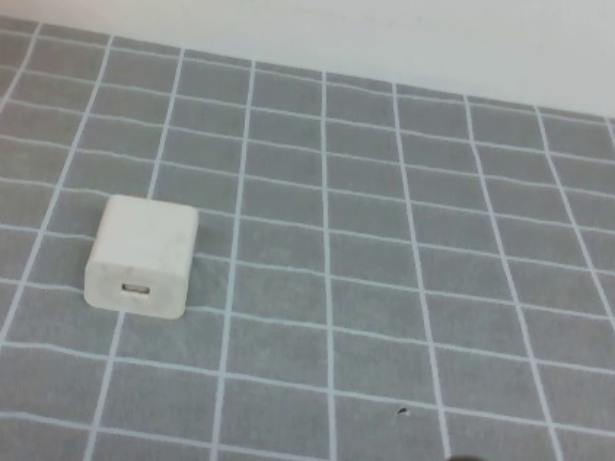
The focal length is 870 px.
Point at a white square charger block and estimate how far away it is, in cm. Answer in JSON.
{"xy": [142, 257], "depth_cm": 39.0}
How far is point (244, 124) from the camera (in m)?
0.53
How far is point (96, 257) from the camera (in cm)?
38.8
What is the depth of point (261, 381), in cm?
38.3
